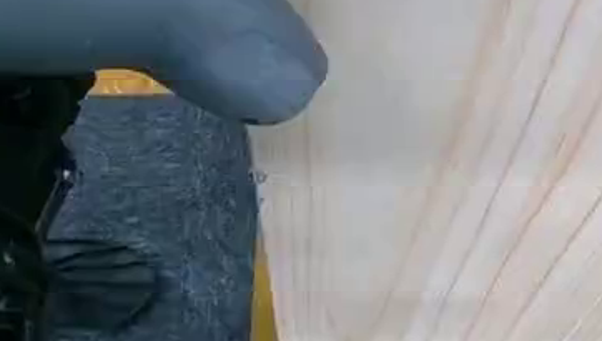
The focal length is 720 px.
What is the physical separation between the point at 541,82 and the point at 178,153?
0.75 m

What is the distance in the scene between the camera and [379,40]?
130mm

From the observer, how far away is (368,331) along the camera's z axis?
24.7 centimetres

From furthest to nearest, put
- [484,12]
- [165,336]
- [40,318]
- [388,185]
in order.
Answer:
[165,336], [40,318], [388,185], [484,12]

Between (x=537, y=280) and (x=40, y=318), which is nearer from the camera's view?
(x=537, y=280)

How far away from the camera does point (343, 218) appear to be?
18.2 cm

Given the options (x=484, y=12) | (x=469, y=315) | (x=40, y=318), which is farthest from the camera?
(x=40, y=318)

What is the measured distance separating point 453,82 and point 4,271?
26.3cm

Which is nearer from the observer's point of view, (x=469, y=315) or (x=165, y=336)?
(x=469, y=315)

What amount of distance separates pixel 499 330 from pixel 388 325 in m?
0.04

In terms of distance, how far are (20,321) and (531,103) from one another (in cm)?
28.2

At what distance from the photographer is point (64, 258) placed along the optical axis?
77.5 cm

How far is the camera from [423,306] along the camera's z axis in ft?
0.75

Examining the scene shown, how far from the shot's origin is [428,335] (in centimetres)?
24.8

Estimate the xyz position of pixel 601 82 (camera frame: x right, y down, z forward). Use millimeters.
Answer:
(57, -17, 137)

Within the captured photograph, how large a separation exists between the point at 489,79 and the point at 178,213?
708mm

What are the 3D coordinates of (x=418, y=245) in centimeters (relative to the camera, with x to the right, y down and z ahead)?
(3.2, 2.1, 19.4)

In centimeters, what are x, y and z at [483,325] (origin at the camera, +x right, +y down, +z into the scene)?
(6.2, 5.3, 24.0)

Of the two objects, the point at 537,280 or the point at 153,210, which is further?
the point at 153,210

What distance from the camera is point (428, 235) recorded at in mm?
189

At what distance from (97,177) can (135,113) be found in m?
0.10

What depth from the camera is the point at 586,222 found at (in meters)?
0.18

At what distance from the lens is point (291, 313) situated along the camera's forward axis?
23.3 centimetres
